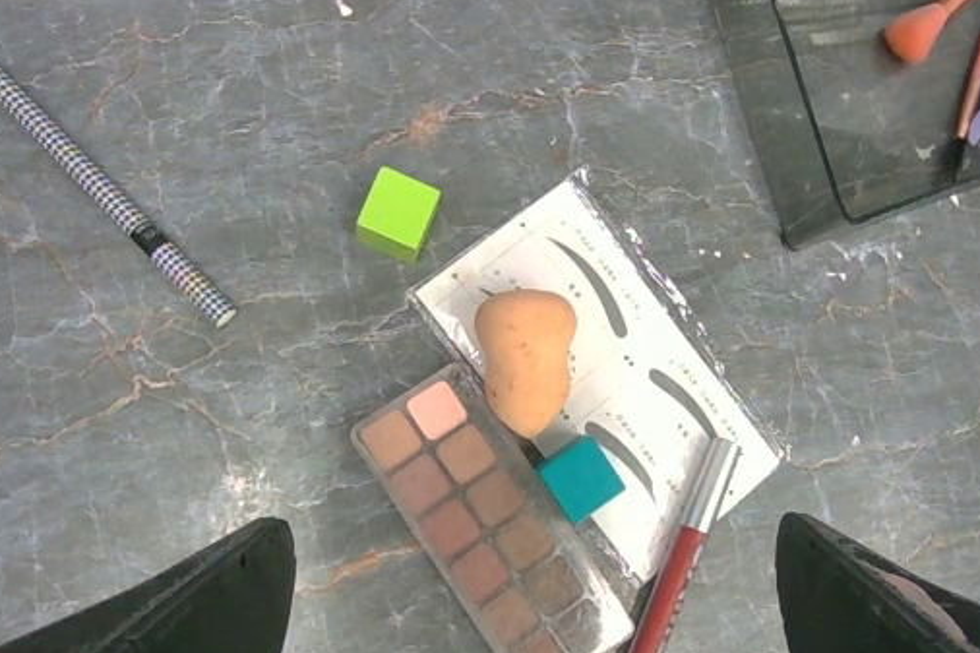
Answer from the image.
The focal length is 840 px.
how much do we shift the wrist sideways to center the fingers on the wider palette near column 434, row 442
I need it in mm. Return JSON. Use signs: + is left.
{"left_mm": 39}

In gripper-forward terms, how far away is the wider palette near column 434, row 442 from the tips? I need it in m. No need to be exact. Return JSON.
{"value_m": 0.13}

